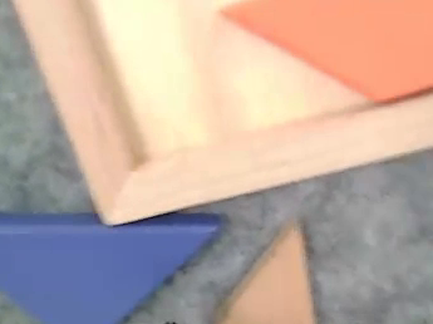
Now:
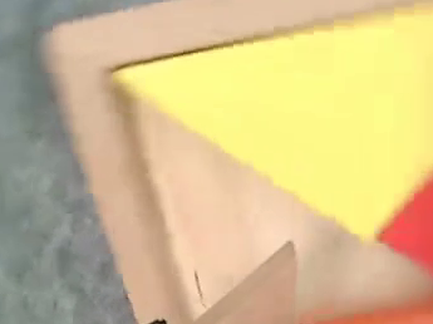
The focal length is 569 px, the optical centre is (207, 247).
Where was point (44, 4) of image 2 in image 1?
out of view
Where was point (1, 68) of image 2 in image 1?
out of view
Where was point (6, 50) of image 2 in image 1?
out of view
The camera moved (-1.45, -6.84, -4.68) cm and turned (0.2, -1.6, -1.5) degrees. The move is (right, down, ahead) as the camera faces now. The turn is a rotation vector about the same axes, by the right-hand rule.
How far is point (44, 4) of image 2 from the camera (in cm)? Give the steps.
Match in image 1: out of view, so can't triangulate
Estimated depth ≈ 12.6 cm
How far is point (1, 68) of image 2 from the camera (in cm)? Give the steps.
Match in image 1: out of view, so can't triangulate
Estimated depth ≈ 13.1 cm
